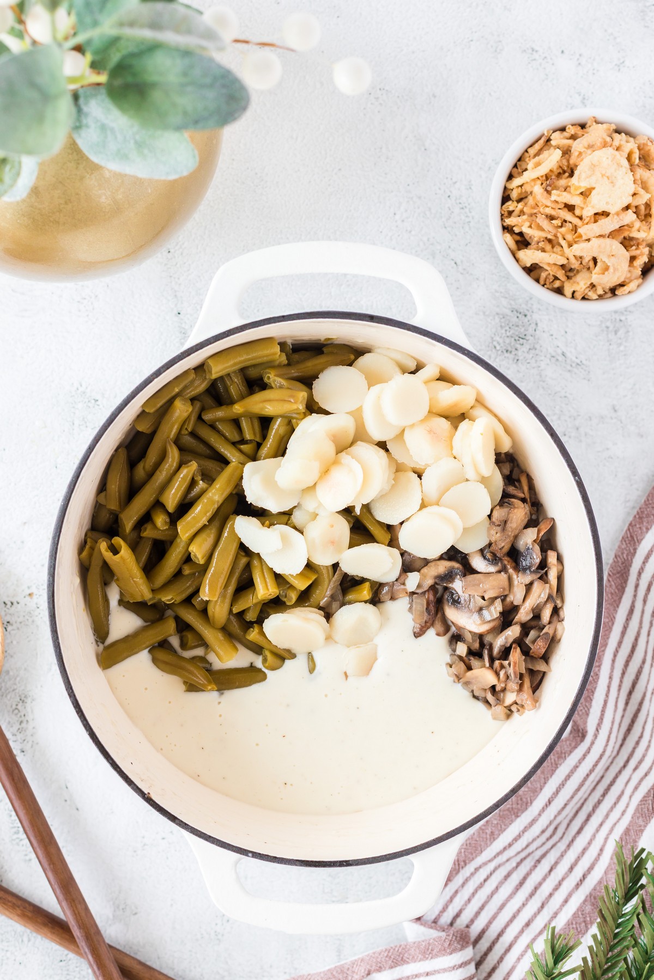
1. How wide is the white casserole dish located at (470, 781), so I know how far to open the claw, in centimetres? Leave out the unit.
27
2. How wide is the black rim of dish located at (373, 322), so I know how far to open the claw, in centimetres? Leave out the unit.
26
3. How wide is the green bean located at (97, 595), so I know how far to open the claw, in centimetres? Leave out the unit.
1
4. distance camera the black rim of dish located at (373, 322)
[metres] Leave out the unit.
0.57
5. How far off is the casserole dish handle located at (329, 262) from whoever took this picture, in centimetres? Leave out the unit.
57
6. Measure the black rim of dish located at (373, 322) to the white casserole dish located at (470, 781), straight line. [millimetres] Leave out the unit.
244
